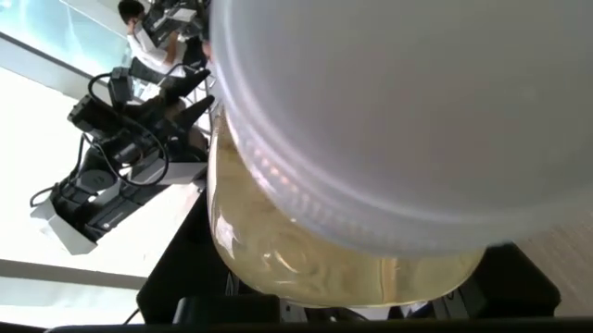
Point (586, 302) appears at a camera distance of 0.317m.
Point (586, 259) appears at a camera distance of 0.330m.
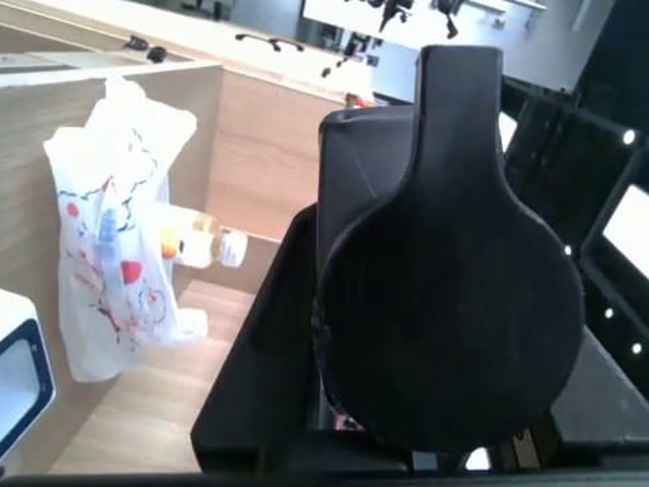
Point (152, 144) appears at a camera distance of 0.410m.
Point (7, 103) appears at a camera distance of 0.328m.
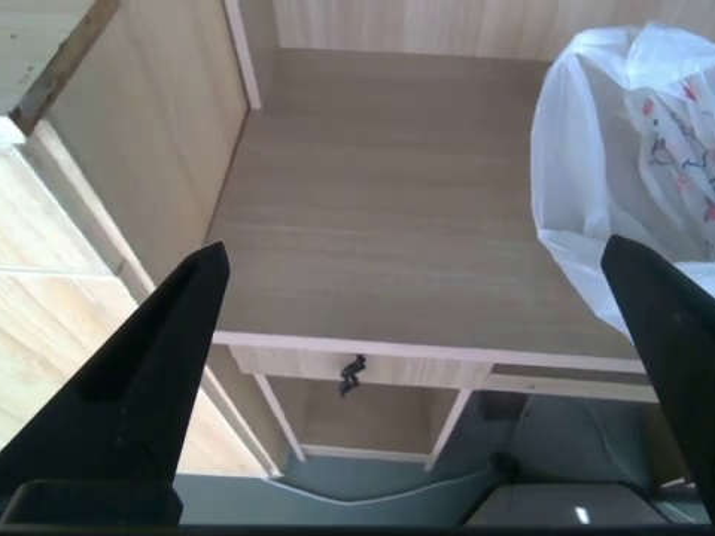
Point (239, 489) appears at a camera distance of 1.005m.
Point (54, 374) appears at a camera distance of 0.543m.
